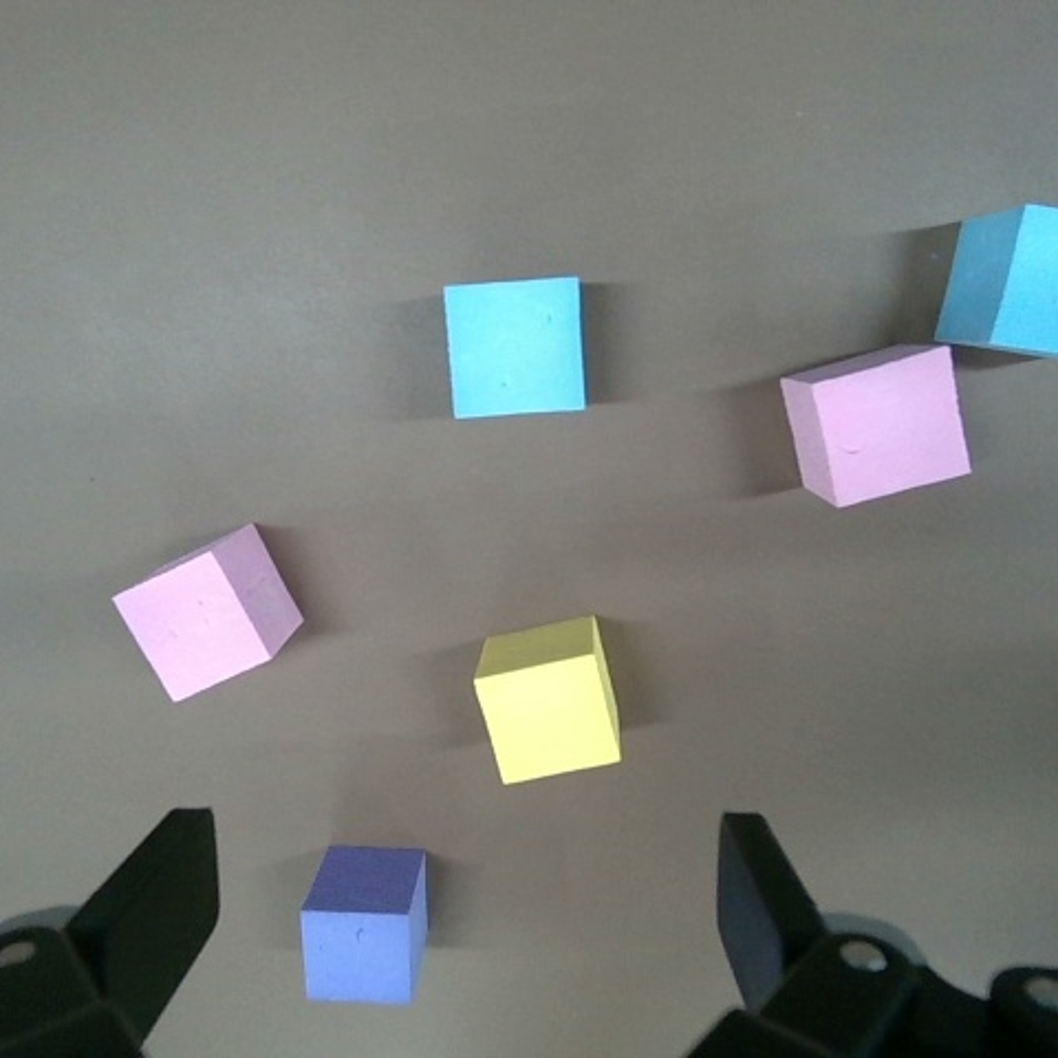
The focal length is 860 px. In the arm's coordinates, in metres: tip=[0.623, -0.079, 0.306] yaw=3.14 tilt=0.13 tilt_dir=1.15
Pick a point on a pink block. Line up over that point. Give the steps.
Pink block: pixel (212, 616)
Where the gripper would land: (530, 537)
Offset right in the image ≈ -0.158 m
Offset up in the image ≈ -0.027 m
Image right, in the arm's axes = (cos(yaw), sin(yaw)) = (cos(3.14), sin(3.14)) = (-1.000, 0.002)
Image up, in the arm's axes = (-sin(yaw), cos(yaw)) = (-0.002, -1.000)
Move = offset right * image right + offset up * image up = -0.158 * (-1.000, 0.002) + (-0.027) * (-0.002, -1.000) = (0.158, 0.027) m
Goal = tip + move = (0.623, -0.079) + (0.158, 0.027) = (0.781, -0.052) m
Length of the move = sqrt(0.158^2 + 0.027^2) = 0.160 m
Lined up already (within 0.02 m)? 0.160 >= 0.02, so no
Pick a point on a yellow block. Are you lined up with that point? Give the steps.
Yellow block: pixel (541, 677)
Where the gripper would land: (530, 537)
Offset right in the image ≈ 0.006 m
Offset up in the image ≈ -0.059 m
Image right, in the arm's axes = (cos(yaw), sin(yaw)) = (cos(3.14), sin(3.14)) = (-1.000, 0.002)
Image up, in the arm's axes = (-sin(yaw), cos(yaw)) = (-0.002, -1.000)
Move = offset right * image right + offset up * image up = 0.006 * (-1.000, 0.002) + (-0.059) * (-0.002, -1.000) = (-0.006, 0.059) m
Goal = tip + move = (0.623, -0.079) + (-0.006, 0.059) = (0.617, -0.020) m
Length of the move = sqrt((-0.006)^2 + 0.059^2) = 0.059 m
Lined up (within 0.02 m)? 0.059 >= 0.02, so no
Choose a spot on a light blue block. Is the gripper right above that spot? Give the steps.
Light blue block: pixel (1045, 276)
Where the gripper would land: (530, 537)
Offset right in the image ≈ 0.228 m
Offset up in the image ≈ 0.126 m
Image right, in the arm's axes = (cos(yaw), sin(yaw)) = (cos(3.14), sin(3.14)) = (-1.000, 0.002)
Image up, in the arm's axes = (-sin(yaw), cos(yaw)) = (-0.002, -1.000)
Move = offset right * image right + offset up * image up = 0.228 * (-1.000, 0.002) + 0.126 * (-0.002, -1.000) = (-0.228, -0.126) m
Goal = tip + move = (0.623, -0.079) + (-0.228, -0.126) = (0.395, -0.205) m
Length of the move = sqrt((-0.228)^2 + (-0.126)^2) = 0.260 m
Lined up (within 0.02 m)? 0.260 >= 0.02, so no
